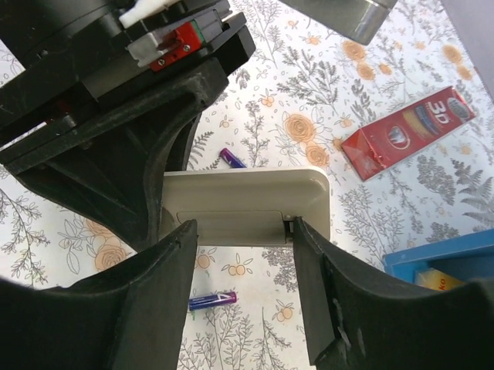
Quick check: width of the red box (cm)? Number only.

5.4

Based on this photo, what's the distance between the floral cloth at pixel <311, 86> and the red box at pixel <395, 136> (cm)? Number only.

12.6

In this picture, how far from the camera is the floral cloth (cm)? Number only.

40.3

